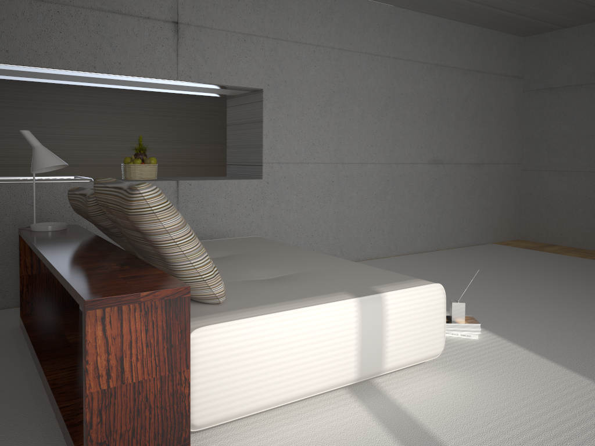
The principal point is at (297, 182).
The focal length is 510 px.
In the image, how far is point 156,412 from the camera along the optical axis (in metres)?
2.00

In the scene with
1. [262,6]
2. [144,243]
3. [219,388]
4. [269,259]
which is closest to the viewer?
[219,388]

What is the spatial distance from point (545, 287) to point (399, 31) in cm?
345

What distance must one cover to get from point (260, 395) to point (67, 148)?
697 cm

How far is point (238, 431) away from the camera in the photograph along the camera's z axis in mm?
2312

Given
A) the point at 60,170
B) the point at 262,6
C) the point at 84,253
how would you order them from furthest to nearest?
the point at 60,170 > the point at 262,6 > the point at 84,253

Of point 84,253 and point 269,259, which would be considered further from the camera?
point 269,259

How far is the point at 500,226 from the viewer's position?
7785 millimetres

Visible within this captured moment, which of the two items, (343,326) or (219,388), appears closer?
(219,388)

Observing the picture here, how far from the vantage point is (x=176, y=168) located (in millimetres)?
9162

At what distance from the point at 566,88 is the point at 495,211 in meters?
2.03

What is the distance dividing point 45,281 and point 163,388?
2.21 m

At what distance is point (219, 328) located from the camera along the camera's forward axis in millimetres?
2187

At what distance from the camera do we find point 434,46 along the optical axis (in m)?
6.82

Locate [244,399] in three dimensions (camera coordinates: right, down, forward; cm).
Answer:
(-23, 95, 225)

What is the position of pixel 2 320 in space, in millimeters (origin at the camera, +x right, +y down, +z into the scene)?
(-2214, 1039, 3856)

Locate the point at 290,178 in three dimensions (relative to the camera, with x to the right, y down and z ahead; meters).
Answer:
(-0.07, -0.04, 5.64)

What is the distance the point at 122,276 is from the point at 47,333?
5.10ft

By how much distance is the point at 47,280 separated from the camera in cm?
379

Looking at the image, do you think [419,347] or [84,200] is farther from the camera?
[84,200]

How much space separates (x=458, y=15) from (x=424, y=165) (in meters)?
2.02

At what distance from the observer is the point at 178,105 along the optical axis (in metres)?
9.13

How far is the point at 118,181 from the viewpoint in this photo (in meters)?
2.72
